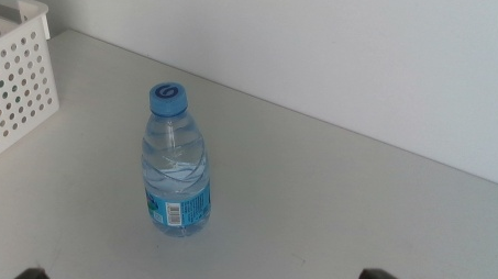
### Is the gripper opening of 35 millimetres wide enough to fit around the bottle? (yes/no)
no

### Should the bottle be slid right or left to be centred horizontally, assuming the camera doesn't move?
right

